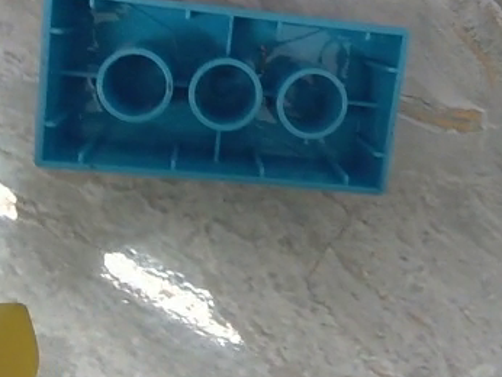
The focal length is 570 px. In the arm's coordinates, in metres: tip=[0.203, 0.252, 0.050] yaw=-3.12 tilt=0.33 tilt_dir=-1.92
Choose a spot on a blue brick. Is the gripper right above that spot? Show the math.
Blue brick: at (160, 87)
Where the gripper would land: (265, 242)
Error right in the picture ≈ -0.020 m
Error up in the picture ≈ 0.037 m
Picture right, in the arm's axes = (cos(yaw), sin(yaw)) = (cos(-3.12), sin(-3.12)) = (-1.000, -0.022)
Picture up, in the arm's axes = (-sin(yaw), cos(yaw)) = (0.022, -1.000)
Move = error right × picture right + error up × picture up = -0.020 × (-1.000, -0.022) + 0.037 × (0.022, -1.000) = (0.021, -0.037) m
Goal = tip + move = (0.203, 0.252) + (0.021, -0.037) = (0.224, 0.215) m
Length of the move = √(0.021² + (-0.037)²) = 0.043 m
Lined up (within 0.02 m)? 0.043 ≥ 0.02, so no
